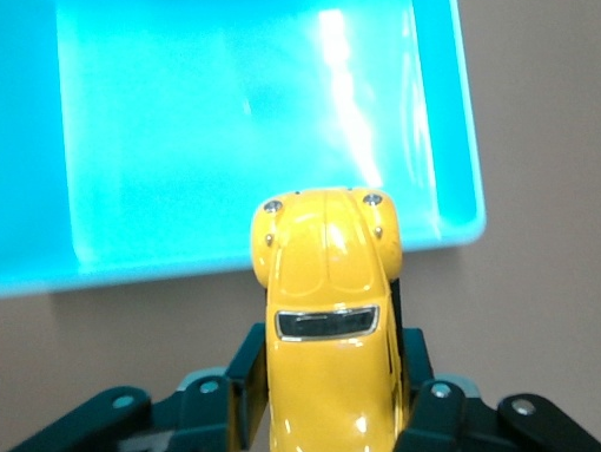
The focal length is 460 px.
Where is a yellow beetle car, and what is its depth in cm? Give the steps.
Position in the image: (327, 246)
Endpoints: (266, 333), (398, 328)
Size in the image = sqrt((398 - 266)^2 + (333 - 328)^2) = 132 px
True size ≈ 3.8 cm
Distance = focal length * true size / size in the image = 460 * 3.8 / 132 = 13.2 cm
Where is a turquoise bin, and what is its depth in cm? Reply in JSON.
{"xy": [195, 63], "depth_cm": 38.2}
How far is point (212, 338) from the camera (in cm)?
36.6
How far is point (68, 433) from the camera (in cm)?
9.8
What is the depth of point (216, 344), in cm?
36.6
